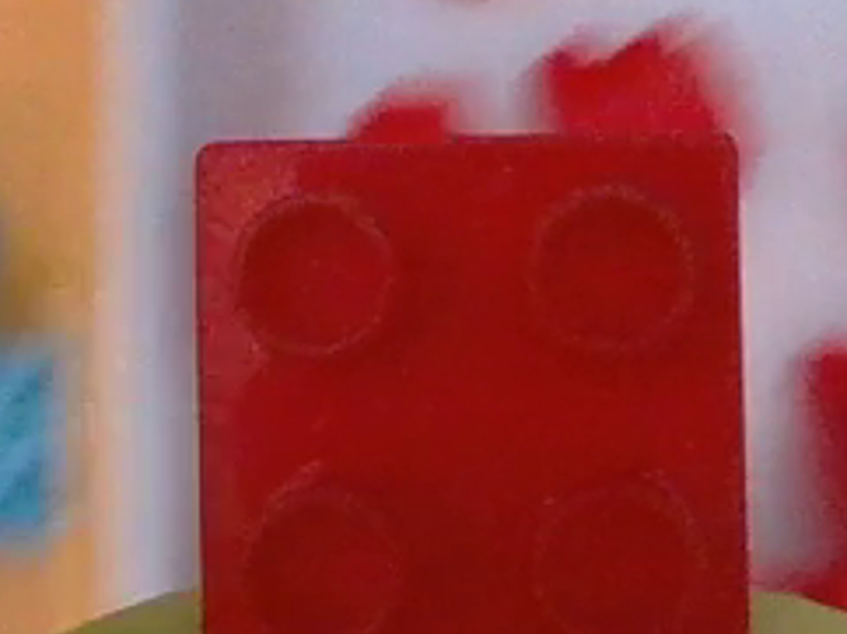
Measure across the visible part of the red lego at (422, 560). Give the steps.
Actual span: about 2.8 cm
Endpoints: (204, 560), (743, 560)
Span in the image = 743 - 204 = 539 px
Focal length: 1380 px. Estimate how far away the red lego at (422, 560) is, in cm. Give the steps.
Depth = focal length * actual span / span in the image = 1380 * 2.8 / 539 = 7.2 cm
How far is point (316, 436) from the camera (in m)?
0.072
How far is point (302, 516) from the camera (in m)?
0.071
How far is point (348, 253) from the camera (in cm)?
7.2
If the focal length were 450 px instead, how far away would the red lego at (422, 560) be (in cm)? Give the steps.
Depth = focal length * actual span / span in the image = 450 * 2.8 / 539 = 2.3 cm
